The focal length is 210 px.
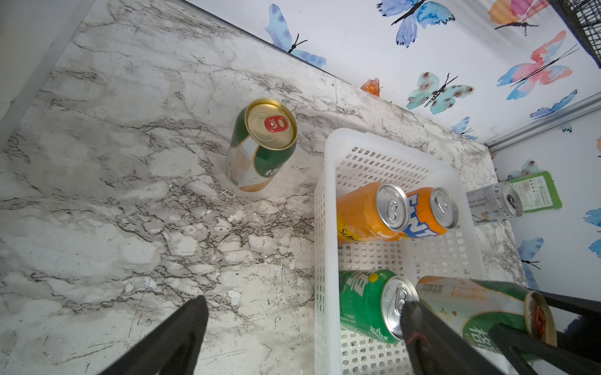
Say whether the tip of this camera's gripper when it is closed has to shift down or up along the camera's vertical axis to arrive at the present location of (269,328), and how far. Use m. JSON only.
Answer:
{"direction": "down", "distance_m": 0.107}

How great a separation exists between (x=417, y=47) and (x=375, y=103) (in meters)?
0.118

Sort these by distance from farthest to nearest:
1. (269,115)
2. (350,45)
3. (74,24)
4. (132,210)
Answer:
(350,45)
(74,24)
(132,210)
(269,115)

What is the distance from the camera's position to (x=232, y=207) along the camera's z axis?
27.8 cm

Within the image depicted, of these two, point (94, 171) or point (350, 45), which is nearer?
point (94, 171)

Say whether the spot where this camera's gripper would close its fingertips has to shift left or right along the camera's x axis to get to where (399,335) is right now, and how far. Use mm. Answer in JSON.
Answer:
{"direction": "right", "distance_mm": 88}

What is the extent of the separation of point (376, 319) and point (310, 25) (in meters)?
0.436

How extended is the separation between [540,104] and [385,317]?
0.714 metres

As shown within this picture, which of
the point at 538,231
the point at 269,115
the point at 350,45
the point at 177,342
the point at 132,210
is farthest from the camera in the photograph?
the point at 538,231

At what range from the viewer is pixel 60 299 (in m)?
0.189

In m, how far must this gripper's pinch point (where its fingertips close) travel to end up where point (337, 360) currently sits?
0.118

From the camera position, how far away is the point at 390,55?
1.397 feet

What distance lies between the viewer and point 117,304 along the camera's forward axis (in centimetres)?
20.4

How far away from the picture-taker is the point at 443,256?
332mm

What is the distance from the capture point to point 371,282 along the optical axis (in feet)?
0.695

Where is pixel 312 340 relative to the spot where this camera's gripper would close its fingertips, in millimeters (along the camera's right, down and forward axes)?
(12, 132, 180)

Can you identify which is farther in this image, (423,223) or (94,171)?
(423,223)

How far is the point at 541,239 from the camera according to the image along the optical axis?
0.583m

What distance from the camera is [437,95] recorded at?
19.97 inches

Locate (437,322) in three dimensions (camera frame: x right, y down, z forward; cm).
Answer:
(4.8, 4.4, 7.6)

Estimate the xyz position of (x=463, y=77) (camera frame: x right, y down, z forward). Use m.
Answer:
(0.356, -0.237, 0.468)

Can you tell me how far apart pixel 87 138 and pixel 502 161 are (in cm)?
100.2

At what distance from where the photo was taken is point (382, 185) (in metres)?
0.238

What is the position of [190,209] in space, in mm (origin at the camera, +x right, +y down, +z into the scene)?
(-137, 21, 255)

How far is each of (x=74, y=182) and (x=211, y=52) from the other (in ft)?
0.790

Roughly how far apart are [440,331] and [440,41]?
19.76 inches

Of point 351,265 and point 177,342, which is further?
point 351,265
